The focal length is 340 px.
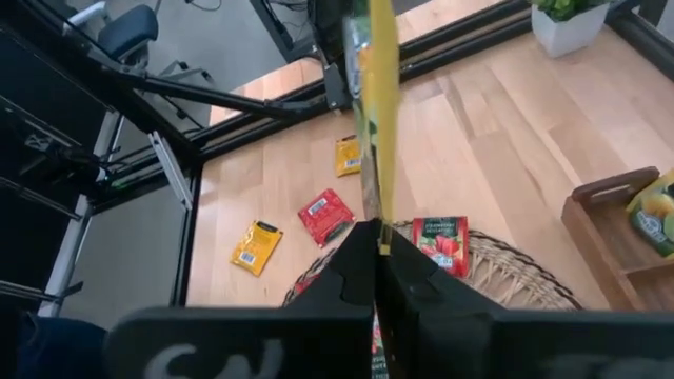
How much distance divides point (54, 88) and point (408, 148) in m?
3.156

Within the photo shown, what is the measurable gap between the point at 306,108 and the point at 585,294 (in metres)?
0.480

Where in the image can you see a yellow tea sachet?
(373, 95)

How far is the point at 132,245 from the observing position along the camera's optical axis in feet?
6.512

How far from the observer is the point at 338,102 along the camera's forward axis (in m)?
0.593

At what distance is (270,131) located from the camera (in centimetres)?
65.1

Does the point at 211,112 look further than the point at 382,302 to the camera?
Yes

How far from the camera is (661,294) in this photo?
31.1 centimetres

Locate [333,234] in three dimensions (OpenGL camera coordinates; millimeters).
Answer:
(-2, -65, -485)

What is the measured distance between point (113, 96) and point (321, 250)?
412mm

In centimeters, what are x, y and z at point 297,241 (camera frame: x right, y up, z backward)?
(-5.5, -7.9, -50.6)

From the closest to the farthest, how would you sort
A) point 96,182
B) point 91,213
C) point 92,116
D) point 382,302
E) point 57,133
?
point 382,302
point 96,182
point 91,213
point 57,133
point 92,116

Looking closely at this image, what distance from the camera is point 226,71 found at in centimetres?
249.0

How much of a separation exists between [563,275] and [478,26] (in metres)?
0.429

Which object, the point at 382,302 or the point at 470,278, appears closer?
the point at 382,302

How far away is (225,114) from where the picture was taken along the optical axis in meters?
0.733

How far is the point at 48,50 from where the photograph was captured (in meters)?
0.468

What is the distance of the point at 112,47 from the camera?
7.259ft
